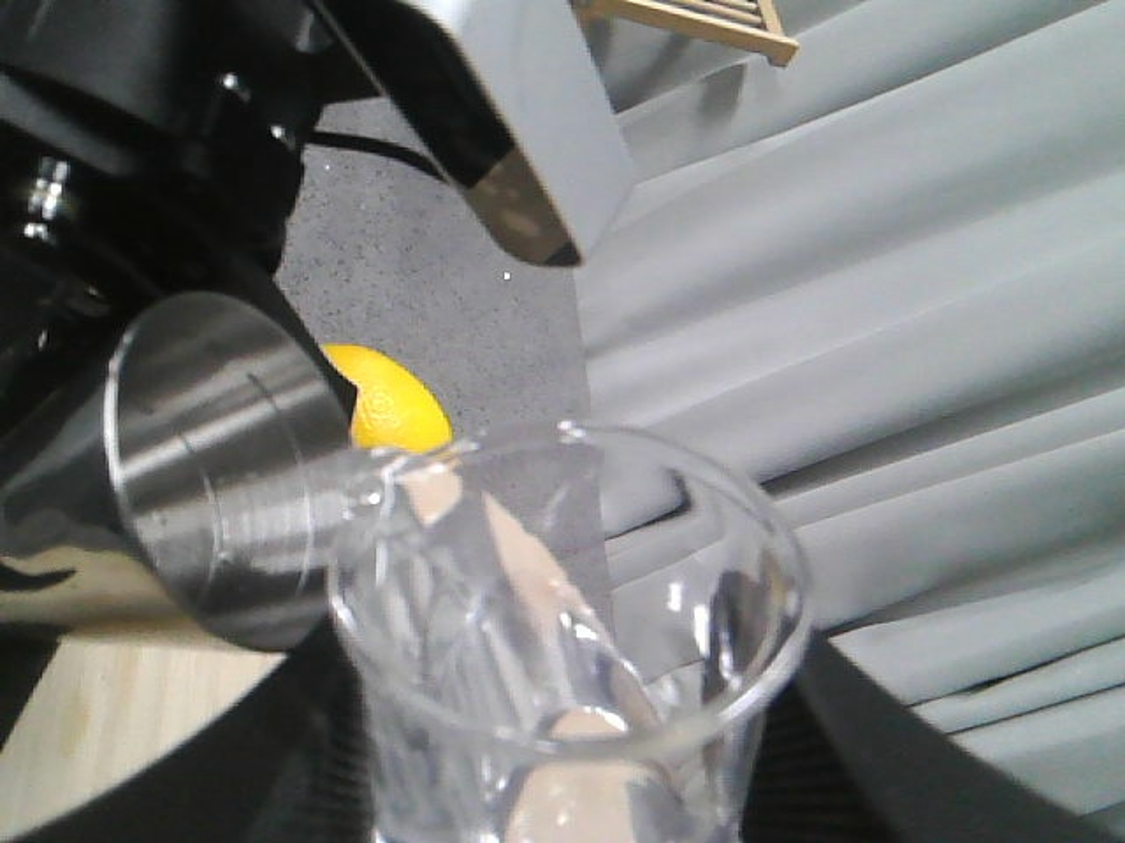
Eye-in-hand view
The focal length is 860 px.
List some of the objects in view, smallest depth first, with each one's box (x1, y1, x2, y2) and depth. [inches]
1. yellow lemon: [323, 344, 452, 451], 13.8 in
2. gray curtain: [578, 0, 1125, 832], 29.4 in

